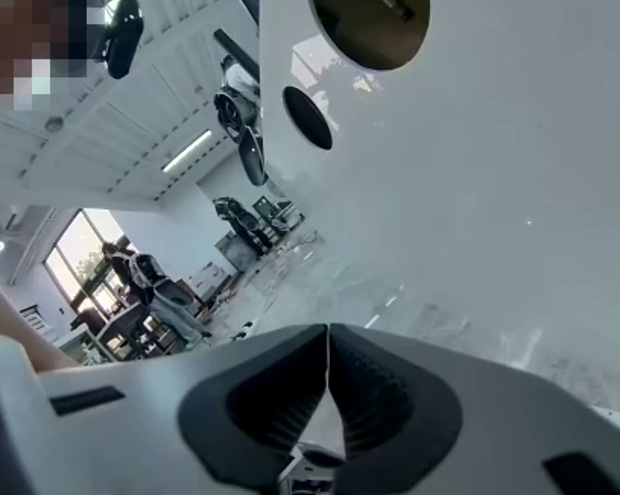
**distance camera point x=392, y=325
In millimeters, please. Tell me briefly.**
538mm, roughly.

**From the camera's point of view, is point x=263, y=41 more than 110mm away?**
yes

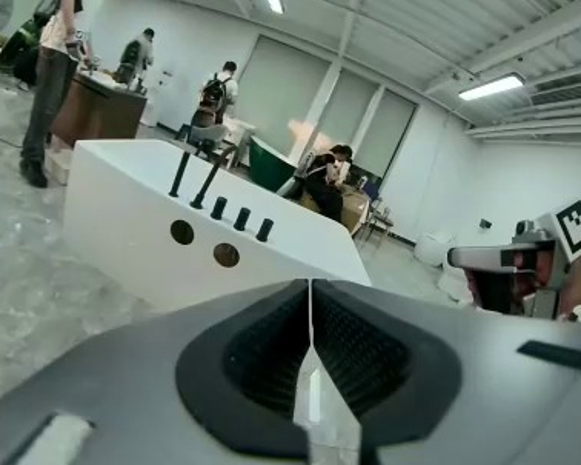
**distance camera point x=375, y=123
In millimeters, please. Tell me briefly.**
3757mm, roughly.

**From the camera's point of view, is the bathtub located at x=131, y=194 more than 1400mm away?**
no

